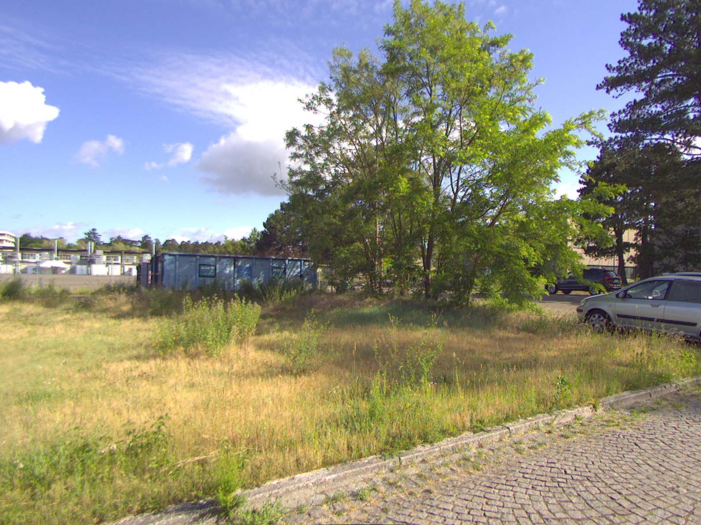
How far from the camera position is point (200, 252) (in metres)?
17.1

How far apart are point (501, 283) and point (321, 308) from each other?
5135 millimetres

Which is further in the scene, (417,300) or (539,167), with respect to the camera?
(417,300)

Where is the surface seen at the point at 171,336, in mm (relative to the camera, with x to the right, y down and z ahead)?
(-3018, 1200, 7397)

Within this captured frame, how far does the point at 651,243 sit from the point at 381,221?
50.5m

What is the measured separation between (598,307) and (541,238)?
2315 mm

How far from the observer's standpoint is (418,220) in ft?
46.6

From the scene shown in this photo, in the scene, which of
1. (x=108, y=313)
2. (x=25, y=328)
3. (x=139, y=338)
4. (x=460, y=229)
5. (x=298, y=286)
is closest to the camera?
(x=139, y=338)

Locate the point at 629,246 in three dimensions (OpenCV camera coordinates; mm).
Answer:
(30900, -1757, 46687)

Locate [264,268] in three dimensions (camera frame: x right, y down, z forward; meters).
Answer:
(-3.65, 0.24, 18.50)

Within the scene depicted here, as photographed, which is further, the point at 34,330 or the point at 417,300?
the point at 417,300

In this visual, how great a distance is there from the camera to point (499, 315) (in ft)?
36.1

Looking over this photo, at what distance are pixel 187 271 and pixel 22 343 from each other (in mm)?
8996

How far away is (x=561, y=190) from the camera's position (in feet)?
42.5

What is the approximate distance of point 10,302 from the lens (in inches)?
473

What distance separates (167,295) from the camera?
12290 millimetres

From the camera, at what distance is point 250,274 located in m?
18.2

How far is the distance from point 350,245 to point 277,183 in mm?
5207

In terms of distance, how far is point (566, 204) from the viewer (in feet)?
34.6

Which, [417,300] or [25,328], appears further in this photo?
[417,300]

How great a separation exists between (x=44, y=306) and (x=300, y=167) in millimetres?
9789

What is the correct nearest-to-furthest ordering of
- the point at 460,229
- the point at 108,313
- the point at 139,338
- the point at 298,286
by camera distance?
the point at 139,338
the point at 108,313
the point at 460,229
the point at 298,286

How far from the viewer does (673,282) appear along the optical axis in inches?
368
